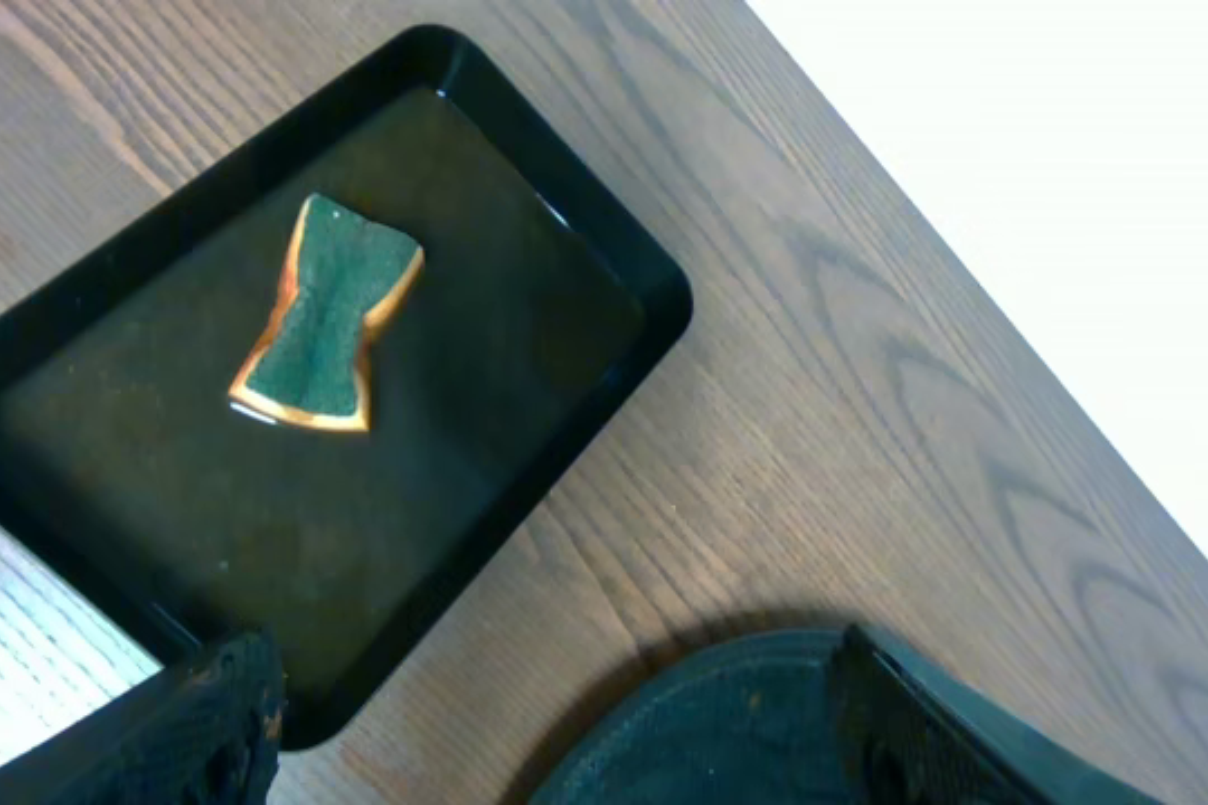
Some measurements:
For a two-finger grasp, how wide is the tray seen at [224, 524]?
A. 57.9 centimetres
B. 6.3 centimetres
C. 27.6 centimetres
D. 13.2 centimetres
C. 27.6 centimetres
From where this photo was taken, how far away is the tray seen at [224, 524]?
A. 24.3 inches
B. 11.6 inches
B. 11.6 inches
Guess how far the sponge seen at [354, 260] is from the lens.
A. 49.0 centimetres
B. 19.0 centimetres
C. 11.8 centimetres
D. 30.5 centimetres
D. 30.5 centimetres
